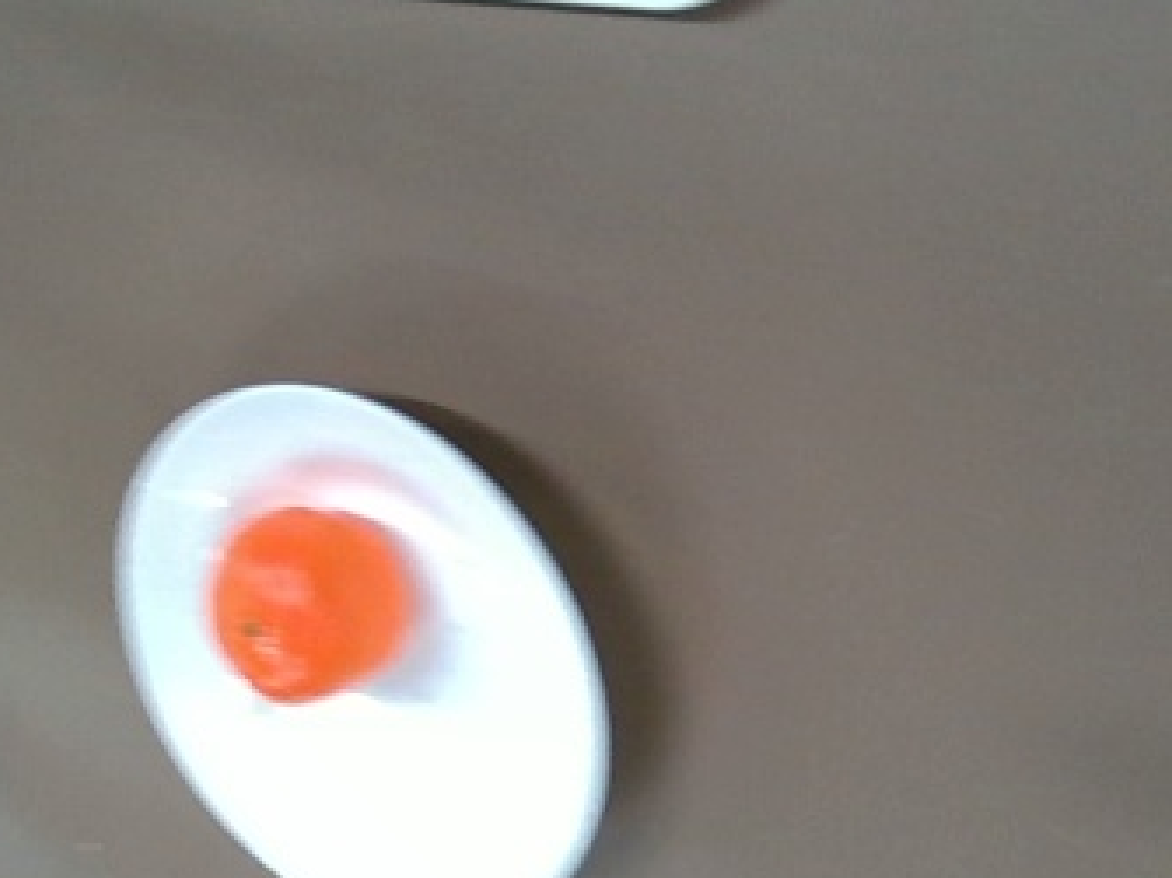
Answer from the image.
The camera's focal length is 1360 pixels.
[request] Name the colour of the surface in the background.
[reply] It is brownish-grey.
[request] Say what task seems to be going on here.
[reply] It may be picking up or placing the fruit-like object on the dish, though no action is clearly visible.
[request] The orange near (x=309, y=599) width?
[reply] 79 mm
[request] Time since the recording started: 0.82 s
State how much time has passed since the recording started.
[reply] 0.82 s
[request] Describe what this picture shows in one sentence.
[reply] A round orange object that looks like a small citrus fruit sits on a white oval dish on a brownish-grey surface, with the edge of another white object at the top.
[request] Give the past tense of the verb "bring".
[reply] Brought
